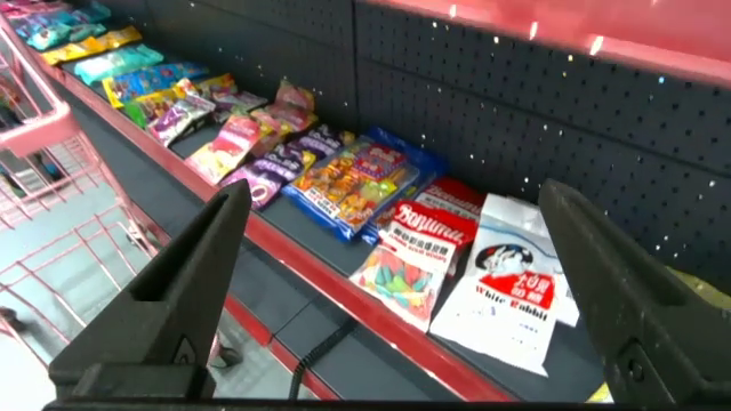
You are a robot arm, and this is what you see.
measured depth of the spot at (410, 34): 58.7 centimetres
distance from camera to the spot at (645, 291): 8.1 centimetres
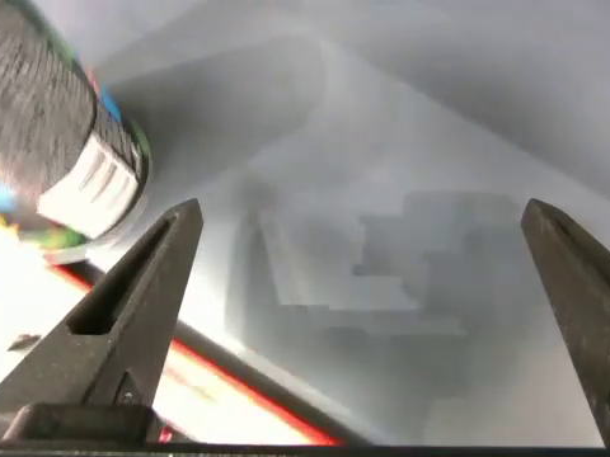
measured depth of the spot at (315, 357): 15.7 centimetres
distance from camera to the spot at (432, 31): 20.4 centimetres
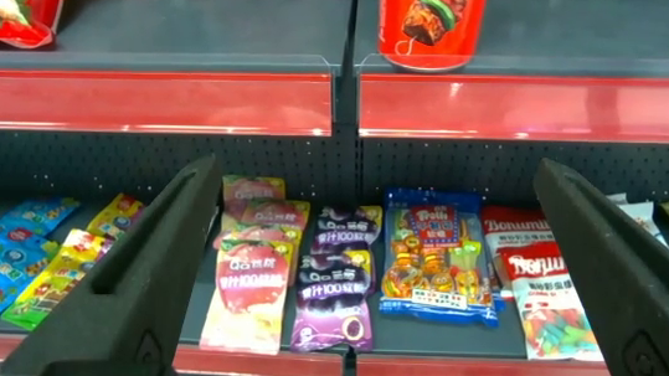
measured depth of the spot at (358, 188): 72.3 centimetres
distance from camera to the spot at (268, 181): 72.1 centimetres
